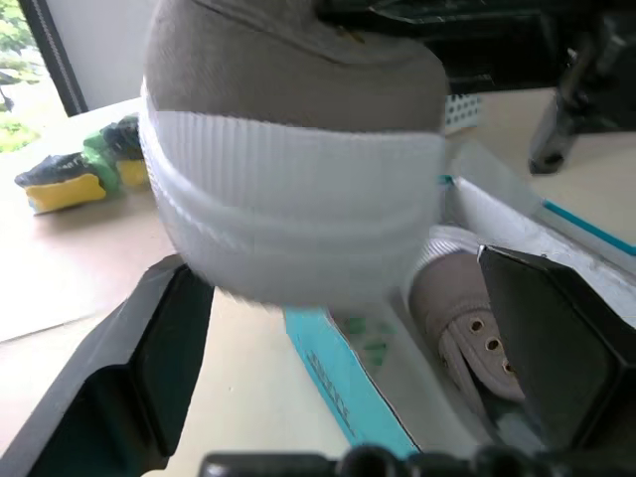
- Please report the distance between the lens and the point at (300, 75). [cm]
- roughly 6.9 cm
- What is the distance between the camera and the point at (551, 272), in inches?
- roughly 3.1 in
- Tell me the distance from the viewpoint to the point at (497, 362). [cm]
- roughly 18.2 cm
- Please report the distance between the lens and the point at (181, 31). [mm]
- roughly 67 mm
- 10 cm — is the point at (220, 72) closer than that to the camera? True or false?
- true
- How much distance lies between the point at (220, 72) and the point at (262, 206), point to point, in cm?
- roughly 2.4 cm
